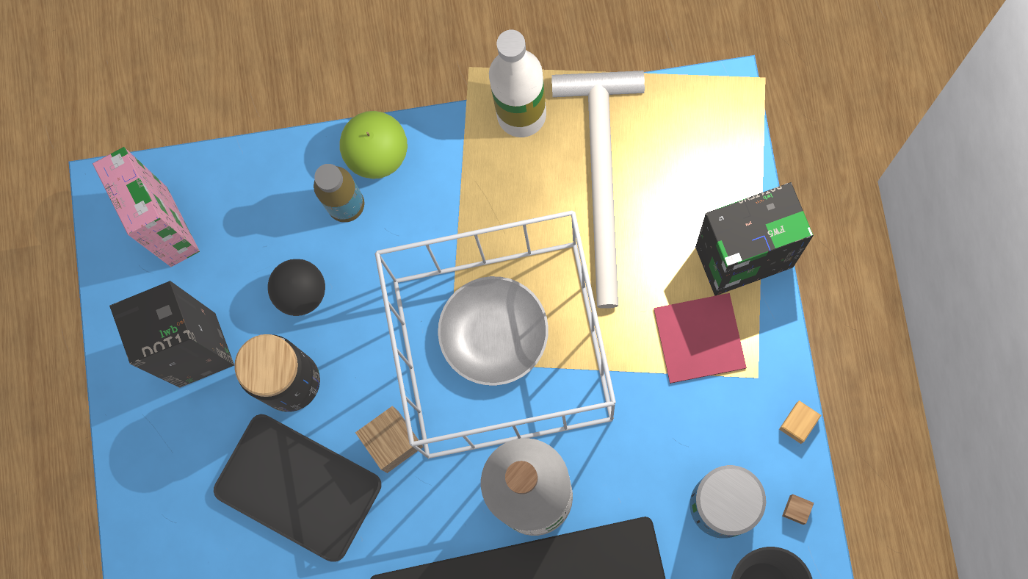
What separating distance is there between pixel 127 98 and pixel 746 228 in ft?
4.718

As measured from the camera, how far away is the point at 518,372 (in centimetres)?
165.3

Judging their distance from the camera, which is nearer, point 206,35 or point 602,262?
point 602,262

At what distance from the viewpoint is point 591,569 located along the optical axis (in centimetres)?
161.0

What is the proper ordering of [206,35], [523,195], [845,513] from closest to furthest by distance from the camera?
1. [523,195]
2. [845,513]
3. [206,35]

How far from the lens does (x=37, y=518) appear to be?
2433mm

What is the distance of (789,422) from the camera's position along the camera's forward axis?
1.617 m

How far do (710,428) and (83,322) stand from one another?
2.469 ft

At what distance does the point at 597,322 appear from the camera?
59.93 inches

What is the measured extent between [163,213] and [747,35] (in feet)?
4.222

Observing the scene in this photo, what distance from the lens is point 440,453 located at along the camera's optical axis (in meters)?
1.651

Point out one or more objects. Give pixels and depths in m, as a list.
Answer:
- block (388,439): 1.612 m

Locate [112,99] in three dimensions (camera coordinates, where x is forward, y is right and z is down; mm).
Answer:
(2578, -722, -341)

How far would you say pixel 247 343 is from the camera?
1.558 m

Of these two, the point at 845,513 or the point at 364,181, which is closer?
the point at 364,181

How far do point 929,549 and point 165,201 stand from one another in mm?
1384

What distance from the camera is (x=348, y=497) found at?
1.650 metres

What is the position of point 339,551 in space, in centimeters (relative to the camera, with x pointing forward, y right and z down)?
(163.8, -19.9, 29.9)
